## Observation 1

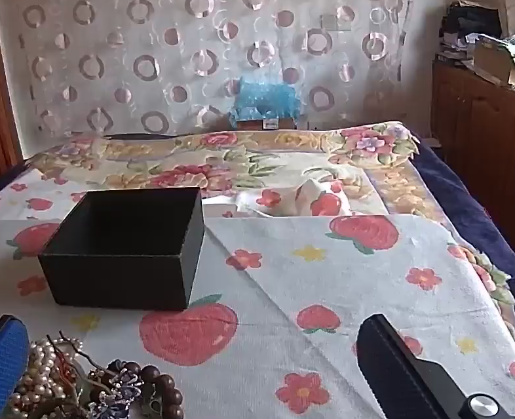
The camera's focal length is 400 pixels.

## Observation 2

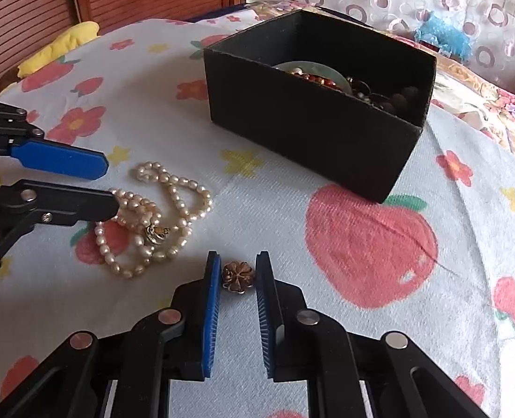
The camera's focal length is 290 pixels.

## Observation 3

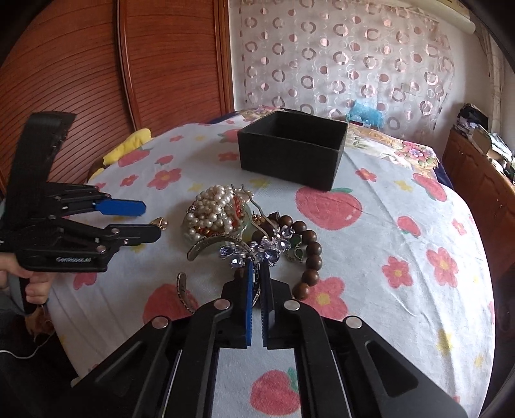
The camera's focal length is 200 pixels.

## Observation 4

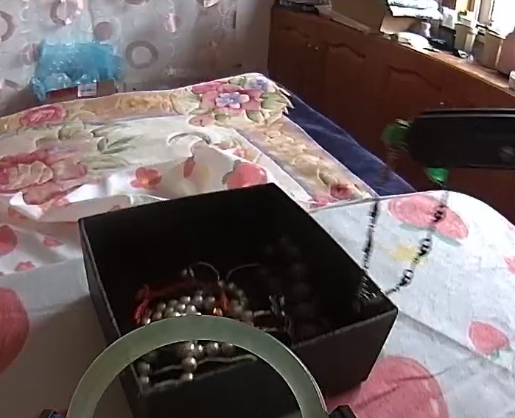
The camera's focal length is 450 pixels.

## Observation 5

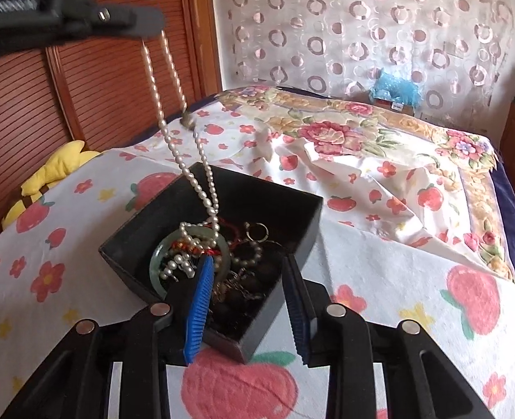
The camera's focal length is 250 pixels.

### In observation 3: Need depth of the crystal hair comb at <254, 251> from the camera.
0.15 m

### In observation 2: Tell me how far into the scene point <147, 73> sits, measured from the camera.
0.24 m

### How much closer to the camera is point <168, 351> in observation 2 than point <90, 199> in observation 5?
0.23 m

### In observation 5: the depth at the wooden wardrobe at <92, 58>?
0.64 m

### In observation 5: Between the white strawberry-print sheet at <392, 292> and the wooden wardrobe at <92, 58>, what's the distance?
1.03 m

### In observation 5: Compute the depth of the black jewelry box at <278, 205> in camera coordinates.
0.21 m

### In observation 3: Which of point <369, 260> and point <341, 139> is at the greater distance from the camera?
point <341, 139>

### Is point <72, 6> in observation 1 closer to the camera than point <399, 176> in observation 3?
no

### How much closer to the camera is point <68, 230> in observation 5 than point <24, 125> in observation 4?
0.90 m

